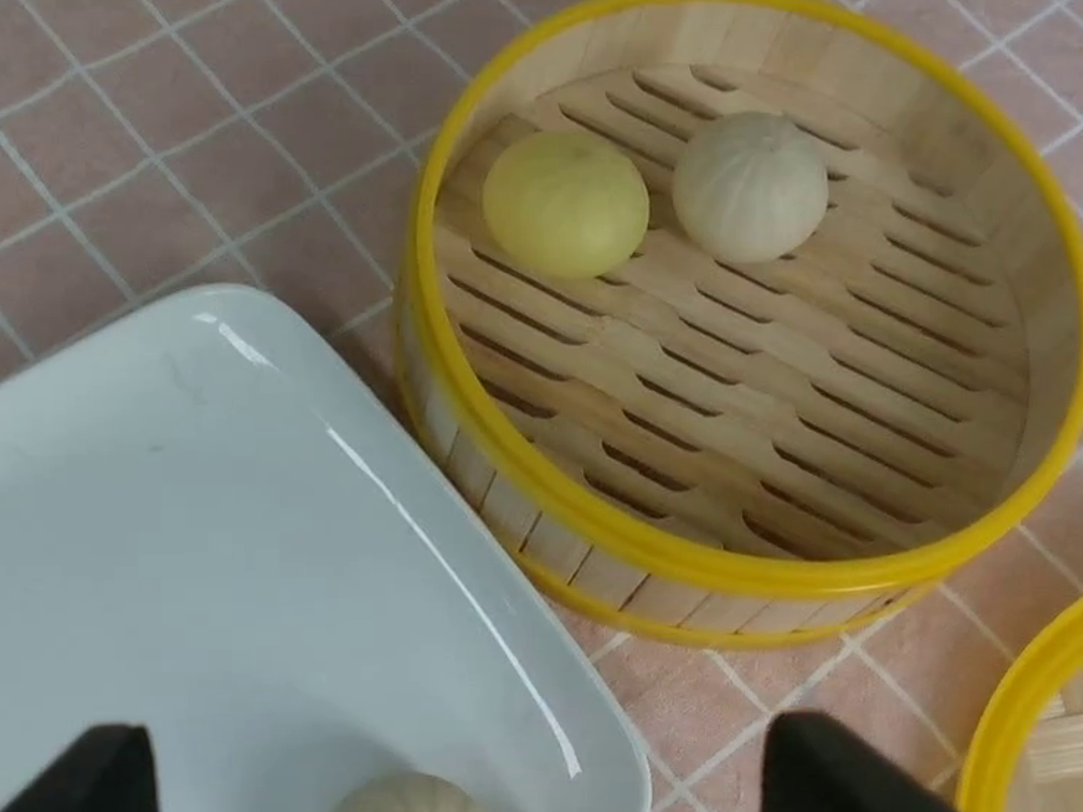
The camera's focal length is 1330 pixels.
Prompt: Please compute the straight-line distance between the basket at [742, 444] and the plate at [168, 546]. In cm, please.
Response: 19.4 cm.

Prompt: What would you say the width of the basket at [742, 444] is (cm)?
Response: 23.2 cm.

Prompt: Depth reading at the plate at [168, 546] (cm)?
Response: 44.0 cm.

